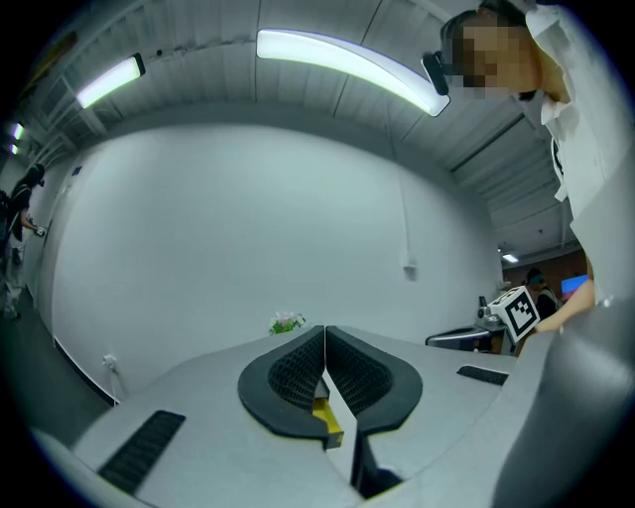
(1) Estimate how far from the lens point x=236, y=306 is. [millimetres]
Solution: About 593 millimetres.
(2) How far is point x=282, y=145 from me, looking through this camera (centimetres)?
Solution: About 84.7 centimetres.
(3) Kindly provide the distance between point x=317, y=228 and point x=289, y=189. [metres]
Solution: About 0.277 metres.
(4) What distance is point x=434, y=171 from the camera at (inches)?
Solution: About 46.7 inches.
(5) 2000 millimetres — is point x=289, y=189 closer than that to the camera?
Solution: Yes.
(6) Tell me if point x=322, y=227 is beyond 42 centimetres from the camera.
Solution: Yes.
